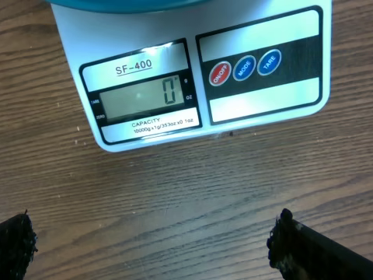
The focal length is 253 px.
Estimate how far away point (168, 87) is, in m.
0.16
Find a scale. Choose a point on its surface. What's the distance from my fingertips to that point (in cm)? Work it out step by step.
Where the fingertips would meet: pixel (155, 230), depth: about 9.5 cm
Scale: pixel (204, 85), depth: about 15.6 cm
Ahead = object depth - fingertip depth = 15.6 - 9.5 = 6.1 cm
Right of the fingertips: about 2.9 cm
Down from the fingertips: about -6.7 cm
Distance = sqrt(ahead^2 + right^2 + down^2) = sqrt(6.1^2 + 2.9^2 + (-6.7)^2) = 9.5 cm
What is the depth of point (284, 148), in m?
0.18
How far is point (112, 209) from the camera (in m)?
0.21
